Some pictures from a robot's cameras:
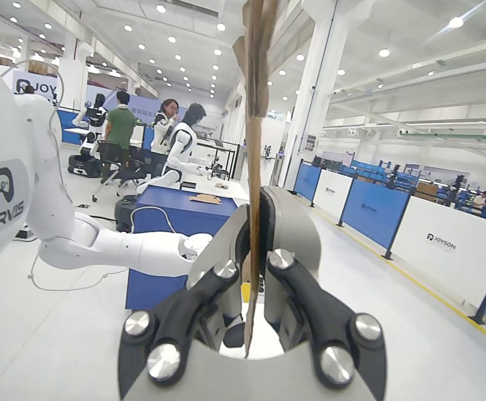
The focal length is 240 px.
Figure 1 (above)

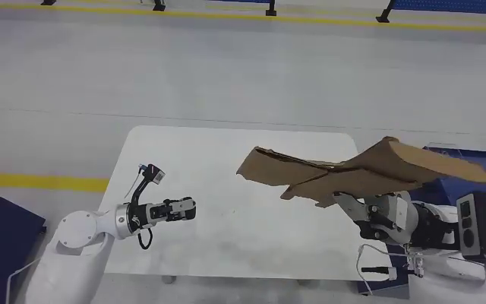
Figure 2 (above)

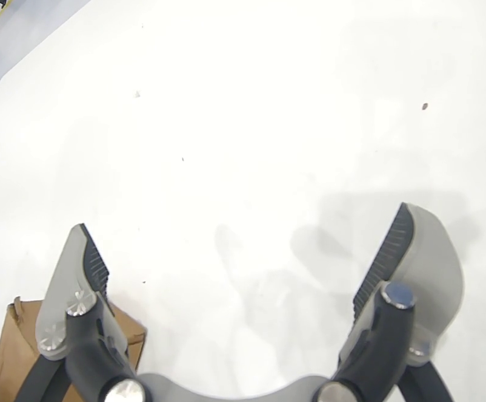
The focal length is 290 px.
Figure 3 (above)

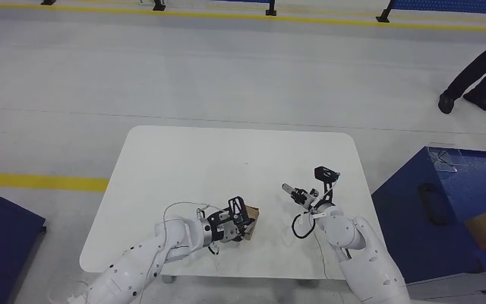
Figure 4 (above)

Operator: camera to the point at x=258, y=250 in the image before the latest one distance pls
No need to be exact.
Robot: roughly 0.2 meters
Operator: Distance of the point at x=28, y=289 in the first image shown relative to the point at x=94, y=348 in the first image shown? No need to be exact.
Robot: roughly 0.7 meters
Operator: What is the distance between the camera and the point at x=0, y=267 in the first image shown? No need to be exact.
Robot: roughly 1.7 meters
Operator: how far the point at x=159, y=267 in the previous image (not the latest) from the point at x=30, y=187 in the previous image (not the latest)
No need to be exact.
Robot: roughly 0.3 meters
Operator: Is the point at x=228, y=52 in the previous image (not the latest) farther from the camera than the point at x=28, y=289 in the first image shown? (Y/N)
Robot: N
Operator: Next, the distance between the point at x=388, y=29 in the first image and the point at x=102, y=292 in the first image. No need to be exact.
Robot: roughly 6.2 meters
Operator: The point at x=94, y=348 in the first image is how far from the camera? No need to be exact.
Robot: roughly 1.3 meters
